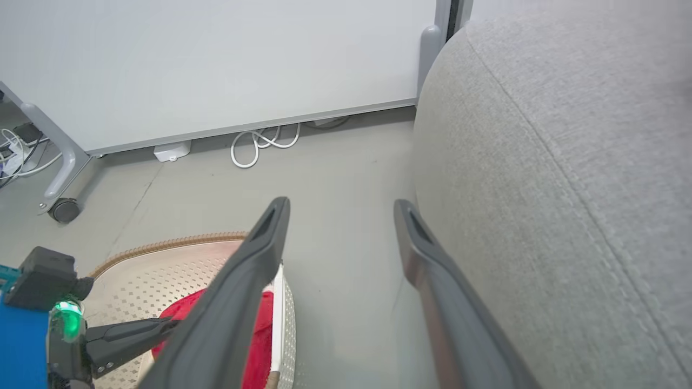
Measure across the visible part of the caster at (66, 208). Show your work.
True size ~ 6.5 cm
Opposite edges: (57, 221), (74, 199)
Size in the image = sqrt((74 - 57)**2 + (221 - 199)**2) = 28 px
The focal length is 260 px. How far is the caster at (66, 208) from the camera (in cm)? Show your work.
Depth = focal length * true size / size in the image = 260 * 6.5 / 28 = 60.4 cm
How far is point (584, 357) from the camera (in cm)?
10.8
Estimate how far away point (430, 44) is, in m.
0.544
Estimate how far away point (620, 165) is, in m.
0.125
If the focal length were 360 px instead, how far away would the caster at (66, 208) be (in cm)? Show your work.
Depth = focal length * true size / size in the image = 360 * 6.5 / 28 = 83.6 cm
